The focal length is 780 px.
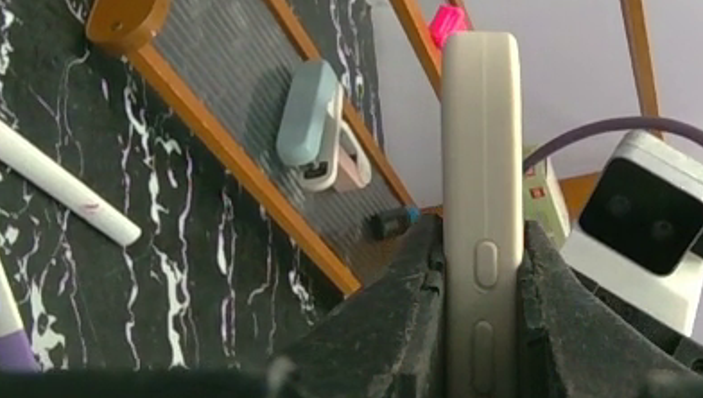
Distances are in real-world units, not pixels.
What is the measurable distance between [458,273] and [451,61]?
3.2 cm

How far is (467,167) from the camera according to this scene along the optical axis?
116 mm

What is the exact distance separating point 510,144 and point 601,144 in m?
0.751

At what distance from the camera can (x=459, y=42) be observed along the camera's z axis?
0.388 ft

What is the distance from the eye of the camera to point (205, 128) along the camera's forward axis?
48.1cm

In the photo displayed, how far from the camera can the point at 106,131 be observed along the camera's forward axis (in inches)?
17.28

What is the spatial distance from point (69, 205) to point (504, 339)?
12.81 inches

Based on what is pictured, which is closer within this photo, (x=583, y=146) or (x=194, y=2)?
(x=194, y=2)

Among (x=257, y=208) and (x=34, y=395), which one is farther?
(x=257, y=208)

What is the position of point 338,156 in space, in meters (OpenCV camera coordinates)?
(-0.008, -0.034, 0.618)

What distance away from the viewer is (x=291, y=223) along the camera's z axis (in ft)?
1.854

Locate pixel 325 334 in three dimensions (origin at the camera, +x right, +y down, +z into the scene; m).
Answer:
(-0.002, 0.015, 0.092)

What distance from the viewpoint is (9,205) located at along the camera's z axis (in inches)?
14.49

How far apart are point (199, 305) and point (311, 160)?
14.1cm

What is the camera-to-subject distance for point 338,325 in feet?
0.313

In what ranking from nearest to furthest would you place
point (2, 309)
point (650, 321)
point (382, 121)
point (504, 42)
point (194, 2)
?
1. point (504, 42)
2. point (650, 321)
3. point (2, 309)
4. point (194, 2)
5. point (382, 121)

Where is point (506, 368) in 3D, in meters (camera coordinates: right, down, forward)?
(0.022, 0.024, 0.109)

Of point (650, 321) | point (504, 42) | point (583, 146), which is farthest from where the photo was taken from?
point (583, 146)

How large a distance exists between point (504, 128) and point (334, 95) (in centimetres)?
52.9

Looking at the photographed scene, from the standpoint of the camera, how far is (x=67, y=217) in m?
0.399

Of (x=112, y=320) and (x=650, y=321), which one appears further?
(x=112, y=320)

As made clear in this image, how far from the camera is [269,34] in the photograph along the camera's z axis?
0.617 m

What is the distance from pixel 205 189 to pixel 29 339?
0.566 feet
